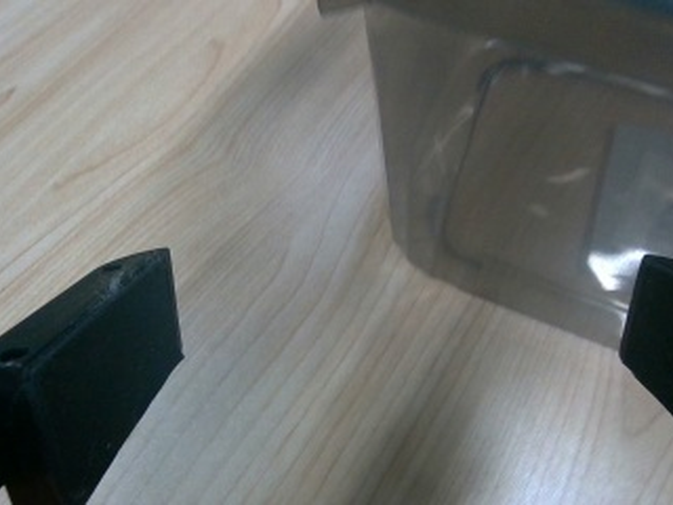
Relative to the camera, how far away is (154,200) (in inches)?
7.29

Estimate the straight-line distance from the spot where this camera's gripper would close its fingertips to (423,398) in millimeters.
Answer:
56

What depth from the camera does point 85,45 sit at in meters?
0.223

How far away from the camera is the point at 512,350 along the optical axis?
153 millimetres

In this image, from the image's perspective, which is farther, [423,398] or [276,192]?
[276,192]

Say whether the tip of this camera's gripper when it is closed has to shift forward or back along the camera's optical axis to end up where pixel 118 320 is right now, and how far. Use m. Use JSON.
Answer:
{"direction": "back", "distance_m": 0.042}

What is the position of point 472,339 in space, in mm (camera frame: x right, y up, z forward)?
(47, -30, 155)

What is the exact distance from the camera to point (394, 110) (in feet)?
0.639

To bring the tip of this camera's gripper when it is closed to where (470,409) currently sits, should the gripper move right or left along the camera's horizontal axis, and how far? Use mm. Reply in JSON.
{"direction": "right", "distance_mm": 29}

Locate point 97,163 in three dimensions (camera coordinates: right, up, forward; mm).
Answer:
(-99, 37, 194)

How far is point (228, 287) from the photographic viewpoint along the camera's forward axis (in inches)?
6.64

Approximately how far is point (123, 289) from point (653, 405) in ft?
0.524

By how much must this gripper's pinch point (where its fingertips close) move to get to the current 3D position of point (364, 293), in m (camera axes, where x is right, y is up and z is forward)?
(-0.005, -0.007, 0.051)

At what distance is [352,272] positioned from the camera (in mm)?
168

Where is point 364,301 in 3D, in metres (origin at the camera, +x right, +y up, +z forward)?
(0.010, -0.018, 0.163)

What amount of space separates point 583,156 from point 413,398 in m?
0.118

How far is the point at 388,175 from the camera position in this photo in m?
0.183

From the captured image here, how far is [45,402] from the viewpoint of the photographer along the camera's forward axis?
0.058 metres

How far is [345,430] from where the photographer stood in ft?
0.481

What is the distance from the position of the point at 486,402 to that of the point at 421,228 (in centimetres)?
6.6

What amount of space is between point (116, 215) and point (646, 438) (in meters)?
0.204

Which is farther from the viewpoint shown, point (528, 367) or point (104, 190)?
point (104, 190)

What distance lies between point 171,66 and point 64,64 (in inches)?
2.03

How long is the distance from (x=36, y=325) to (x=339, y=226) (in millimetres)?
121
